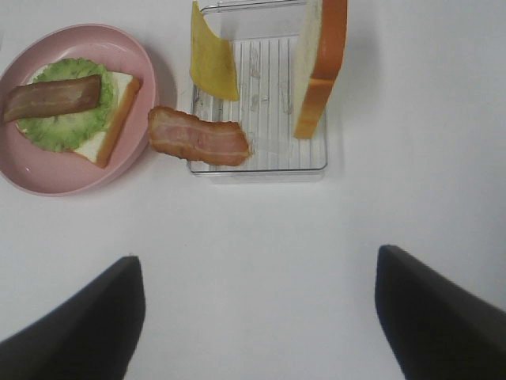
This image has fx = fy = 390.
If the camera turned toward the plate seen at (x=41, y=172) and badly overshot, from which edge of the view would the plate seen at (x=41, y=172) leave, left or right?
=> Right
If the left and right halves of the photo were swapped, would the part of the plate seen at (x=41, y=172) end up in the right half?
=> Yes
